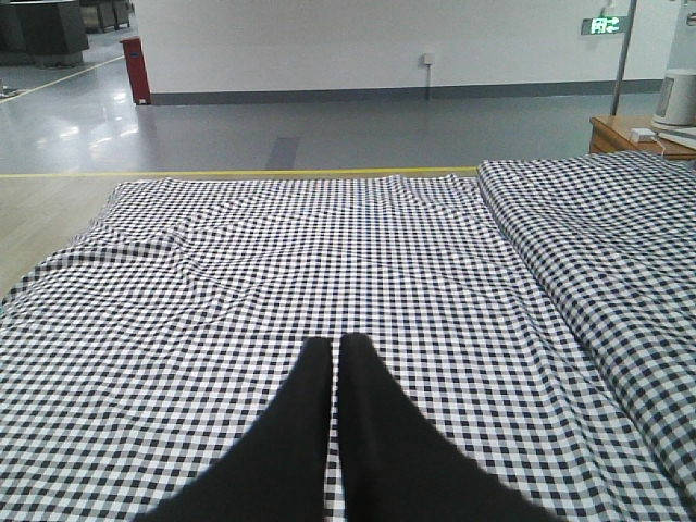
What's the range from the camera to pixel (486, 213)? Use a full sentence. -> Looking through the camera, pixel (486, 213) is about 1.27m away.
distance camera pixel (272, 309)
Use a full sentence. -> From the lens, pixel (272, 309) is about 0.94m away.
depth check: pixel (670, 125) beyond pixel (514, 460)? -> Yes.
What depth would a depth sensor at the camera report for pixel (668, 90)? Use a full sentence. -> Pixel (668, 90) sits 1.79m from the camera.
